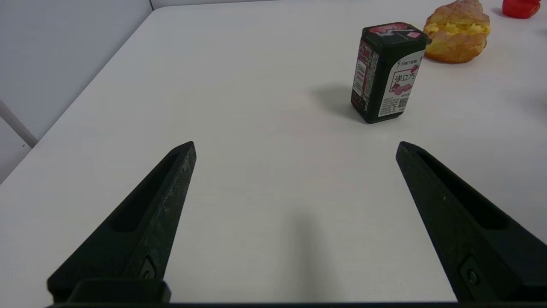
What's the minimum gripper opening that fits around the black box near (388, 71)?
Something like 5.4 cm.
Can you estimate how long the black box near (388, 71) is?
I make the black box near (388, 71) about 8.9 cm.
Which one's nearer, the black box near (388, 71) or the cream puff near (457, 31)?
The black box is nearer.
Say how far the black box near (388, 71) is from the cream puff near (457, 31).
Estimated: 17.0 cm.
